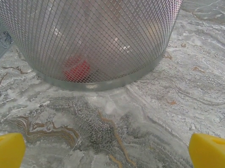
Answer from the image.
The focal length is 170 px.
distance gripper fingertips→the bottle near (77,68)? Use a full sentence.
Distance from the claw tips to the bottle near (77,68) is estimated at 9 centimeters.

